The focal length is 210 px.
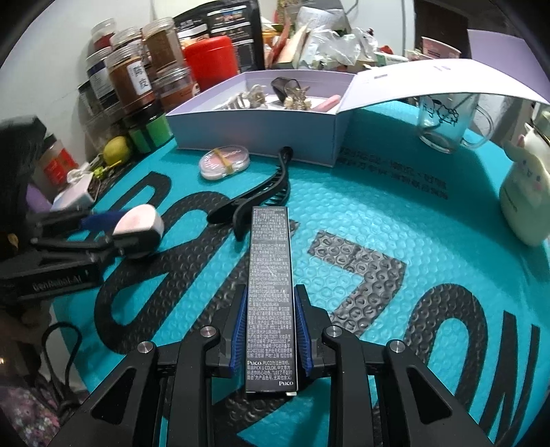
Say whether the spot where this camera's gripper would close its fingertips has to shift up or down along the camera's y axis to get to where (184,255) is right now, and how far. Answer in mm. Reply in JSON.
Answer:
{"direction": "up", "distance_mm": 20}

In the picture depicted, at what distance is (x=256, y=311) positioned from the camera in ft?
0.332

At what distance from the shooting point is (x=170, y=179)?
8.86 inches

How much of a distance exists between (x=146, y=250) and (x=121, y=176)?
0.217m

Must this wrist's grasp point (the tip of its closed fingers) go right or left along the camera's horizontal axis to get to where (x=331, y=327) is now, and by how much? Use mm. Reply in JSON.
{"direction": "right", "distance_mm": 23}

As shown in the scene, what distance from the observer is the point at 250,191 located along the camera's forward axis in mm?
163

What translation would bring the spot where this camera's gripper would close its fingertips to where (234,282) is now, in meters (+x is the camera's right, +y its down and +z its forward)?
(-0.025, -0.004, 0.009)

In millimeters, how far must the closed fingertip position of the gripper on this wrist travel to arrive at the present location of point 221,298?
34

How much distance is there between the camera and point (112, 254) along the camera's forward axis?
110 mm

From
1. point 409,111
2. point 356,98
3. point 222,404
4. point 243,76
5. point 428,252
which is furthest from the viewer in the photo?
point 243,76

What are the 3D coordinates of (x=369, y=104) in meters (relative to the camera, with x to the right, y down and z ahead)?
(0.077, -0.102, 0.130)

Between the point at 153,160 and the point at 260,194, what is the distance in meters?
0.221

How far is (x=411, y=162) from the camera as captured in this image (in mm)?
191

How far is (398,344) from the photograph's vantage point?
63mm

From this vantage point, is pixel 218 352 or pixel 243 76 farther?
pixel 243 76

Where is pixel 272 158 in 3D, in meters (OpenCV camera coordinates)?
(0.001, -0.081, 0.217)

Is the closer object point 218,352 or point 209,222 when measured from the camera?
point 218,352

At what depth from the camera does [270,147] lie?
21.0 centimetres

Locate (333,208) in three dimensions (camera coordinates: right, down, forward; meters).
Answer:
(0.051, -0.021, 0.165)

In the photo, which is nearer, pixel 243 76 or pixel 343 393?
pixel 343 393

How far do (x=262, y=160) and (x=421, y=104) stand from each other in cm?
23.5

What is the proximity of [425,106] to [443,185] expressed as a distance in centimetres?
11.8

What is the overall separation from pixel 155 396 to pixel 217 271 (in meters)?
0.102

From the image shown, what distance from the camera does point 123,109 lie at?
242 millimetres

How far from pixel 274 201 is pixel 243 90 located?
0.322 meters

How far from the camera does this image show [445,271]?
116 mm

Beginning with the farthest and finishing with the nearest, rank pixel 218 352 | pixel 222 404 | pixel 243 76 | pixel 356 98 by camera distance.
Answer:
1. pixel 243 76
2. pixel 356 98
3. pixel 222 404
4. pixel 218 352
